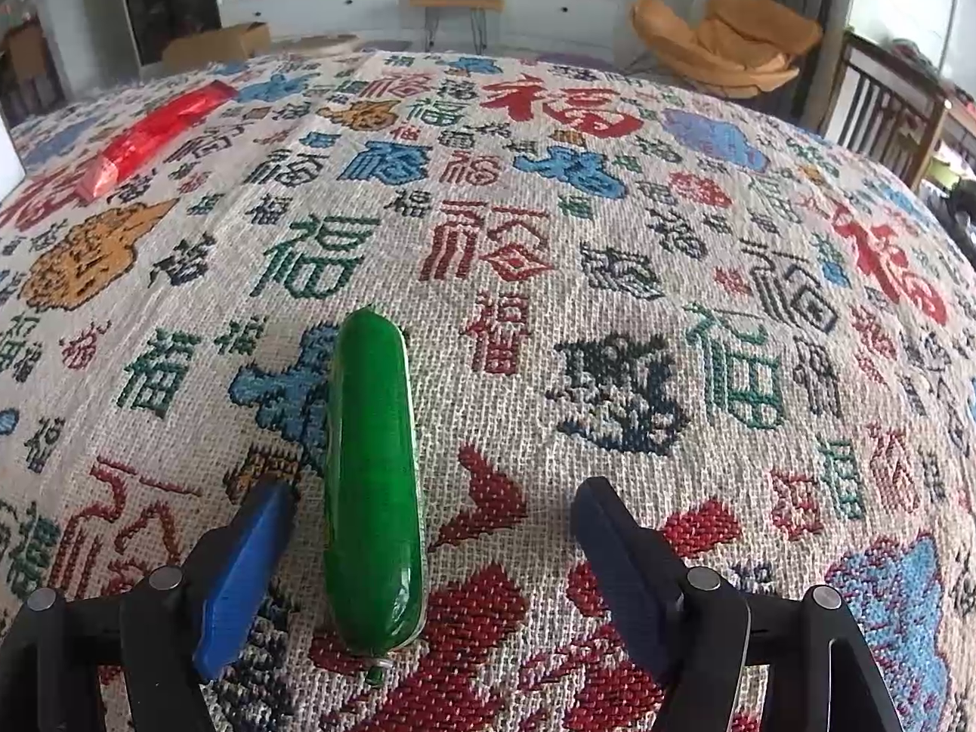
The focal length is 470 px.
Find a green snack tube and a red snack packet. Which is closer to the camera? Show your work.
Green snack tube: at (373, 497), depth: about 9.9 cm
Red snack packet: at (134, 146), depth: about 24.4 cm
Depths: 9.9 < 24.4
Closer: green snack tube
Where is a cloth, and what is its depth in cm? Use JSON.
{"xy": [667, 293], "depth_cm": 17.2}
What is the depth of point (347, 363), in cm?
12.5
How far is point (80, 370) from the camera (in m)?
0.15
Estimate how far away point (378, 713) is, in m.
0.09
